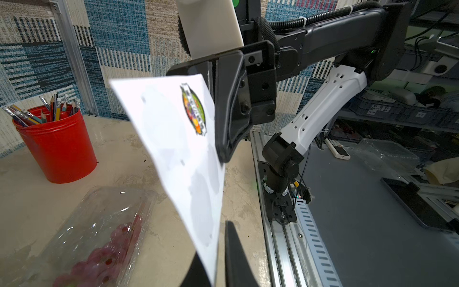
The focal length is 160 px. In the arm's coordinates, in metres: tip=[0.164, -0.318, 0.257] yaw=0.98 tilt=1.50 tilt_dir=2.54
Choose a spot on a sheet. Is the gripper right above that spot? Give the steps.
Sheet: at (173, 139)
Going straight down, the gripper lands at: (222, 229)
Error right in the image ≈ -0.021 m
Error up in the image ≈ -0.010 m, after correcting for the viewing angle (in raw pixels, the point is above the landing spot)
Image right, in the arm's axes = (cos(yaw), sin(yaw)) = (cos(0.98), sin(0.98)) = (0.557, 0.830)
Image up, in the arm's axes = (-sin(yaw), cos(yaw)) = (-0.830, 0.557)
Move = error right × image right + error up × image up = -0.021 × (0.557, 0.830) + (-0.010) × (-0.830, 0.557) = (-0.003, -0.023) m
Target = tip + move = (0.164, -0.318) + (-0.003, -0.023) = (0.161, -0.341) m
Length of the move = √((-0.003)² + (-0.023)²) = 0.023 m
Lined up (within 0.02 m)? 0.023 ≥ 0.02, so no
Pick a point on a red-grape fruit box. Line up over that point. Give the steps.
Red-grape fruit box: at (99, 238)
Going straight down, the gripper lands at: (222, 229)
Error right in the image ≈ -0.215 m
Error up in the image ≈ 0.118 m, after correcting for the viewing angle (in raw pixels, the point is below the landing spot)
Image right, in the arm's axes = (cos(yaw), sin(yaw)) = (cos(0.98), sin(0.98)) = (0.557, 0.830)
Image up, in the arm's axes = (-sin(yaw), cos(yaw)) = (-0.830, 0.557)
Move = error right × image right + error up × image up = -0.215 × (0.557, 0.830) + 0.118 × (-0.830, 0.557) = (-0.218, -0.113) m
Target = tip + move = (0.164, -0.318) + (-0.218, -0.113) = (-0.054, -0.431) m
Length of the move = √((-0.218)² + (-0.113)²) = 0.246 m
Lined up before moving (within 0.02 m)? 0.246 ≥ 0.02, so no
